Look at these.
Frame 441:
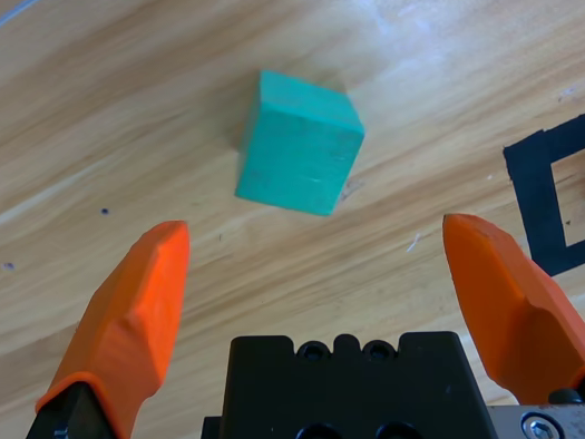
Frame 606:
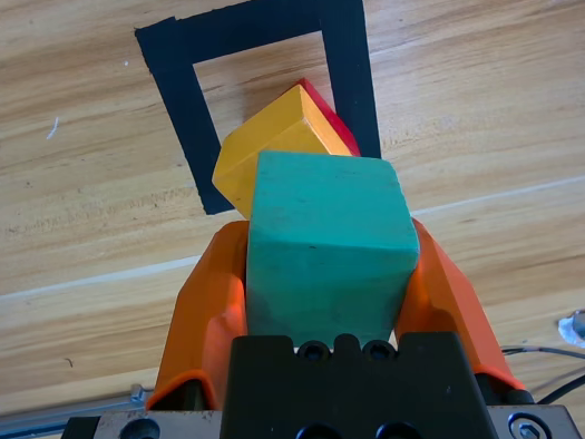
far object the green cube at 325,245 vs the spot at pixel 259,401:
The green cube at 325,245.
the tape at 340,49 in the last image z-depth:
20.3 cm.
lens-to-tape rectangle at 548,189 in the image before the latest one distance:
23.0 cm.
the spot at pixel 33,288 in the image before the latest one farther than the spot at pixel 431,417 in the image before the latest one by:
17.9 cm.
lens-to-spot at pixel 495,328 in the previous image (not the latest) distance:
10.7 cm.
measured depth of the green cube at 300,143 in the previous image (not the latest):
16.0 cm.
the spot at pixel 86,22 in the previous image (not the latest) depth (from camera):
16.8 cm.
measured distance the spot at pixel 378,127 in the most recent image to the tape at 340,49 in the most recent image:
4.5 cm.
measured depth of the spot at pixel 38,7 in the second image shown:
18.8 cm.
